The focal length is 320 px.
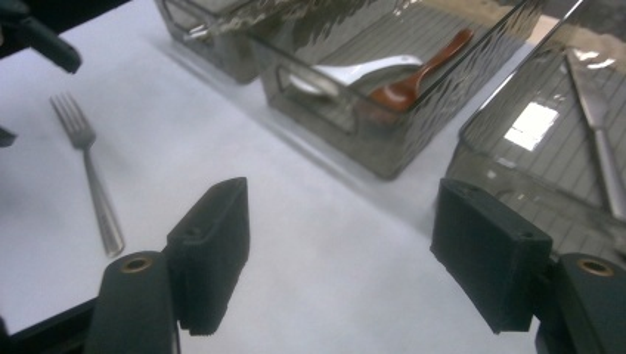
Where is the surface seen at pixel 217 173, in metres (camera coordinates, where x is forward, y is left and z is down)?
(0.275, 0.081, -0.003)

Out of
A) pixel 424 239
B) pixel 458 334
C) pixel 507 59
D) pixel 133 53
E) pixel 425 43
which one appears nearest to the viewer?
pixel 458 334

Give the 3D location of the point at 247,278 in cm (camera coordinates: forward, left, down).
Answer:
(22.1, 4.5, 6.9)

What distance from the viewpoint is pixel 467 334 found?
0.190 meters

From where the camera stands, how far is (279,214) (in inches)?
9.71

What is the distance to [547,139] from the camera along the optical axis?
0.863 ft

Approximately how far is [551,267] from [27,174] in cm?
38.7

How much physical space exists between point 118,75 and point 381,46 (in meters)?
0.300

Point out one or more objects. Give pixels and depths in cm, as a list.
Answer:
- white spoon (353, 71): 30.9 cm
- fork (102, 207): 26.4 cm
- brown spoon (417, 73): 30.3 cm

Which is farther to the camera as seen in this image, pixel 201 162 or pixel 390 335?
pixel 201 162

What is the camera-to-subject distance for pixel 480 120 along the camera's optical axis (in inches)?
7.80

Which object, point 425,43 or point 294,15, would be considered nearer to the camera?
point 294,15

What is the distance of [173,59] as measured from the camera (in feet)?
1.234

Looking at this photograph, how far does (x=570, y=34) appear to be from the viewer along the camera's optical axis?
290 millimetres

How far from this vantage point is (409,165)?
0.262 m

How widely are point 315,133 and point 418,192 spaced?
10.1 cm

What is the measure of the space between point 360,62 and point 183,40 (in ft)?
0.682

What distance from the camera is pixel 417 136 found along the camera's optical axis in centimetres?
23.3
